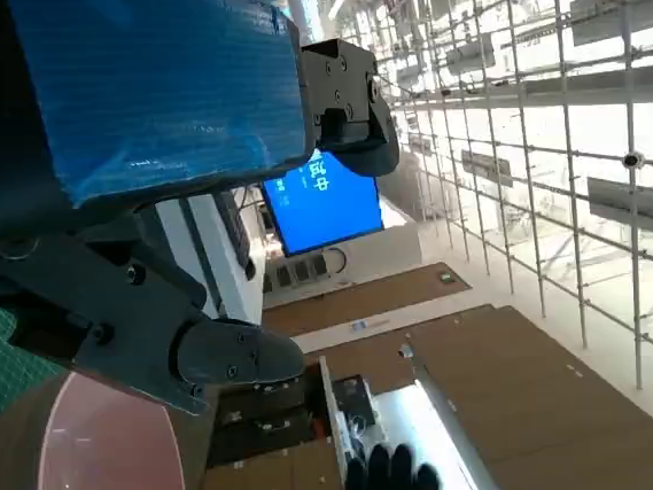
> Who's farther from the camera here, point (486,406) or point (528,256)? Reply in plain English.
Probably point (528,256).
> Given point (482,180) and point (197,487), return the one farther from the camera. Reply in plain English.
Point (482,180) is further away.
> Which is at a greater distance from the camera, point (575,288) or point (466,59)? Reply in plain English.
Point (466,59) lies farther out.
> At what distance from the camera does point (456,149) appear? Reply in plain English.
I'd estimate 16 feet.
> dist point (486,406) to point (575,288)? Reply in plain English.
That's roughly 5 feet.
